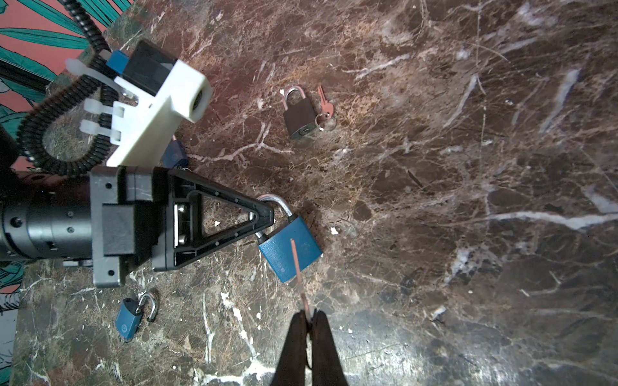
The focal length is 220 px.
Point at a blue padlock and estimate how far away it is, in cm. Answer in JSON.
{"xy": [286, 248], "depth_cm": 18.6}
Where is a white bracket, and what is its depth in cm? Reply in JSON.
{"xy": [160, 100], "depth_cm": 14.6}
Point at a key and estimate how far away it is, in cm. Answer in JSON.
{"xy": [297, 267], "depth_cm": 16.5}
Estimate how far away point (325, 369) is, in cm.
6.2
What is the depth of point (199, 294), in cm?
26.2
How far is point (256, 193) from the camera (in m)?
0.243
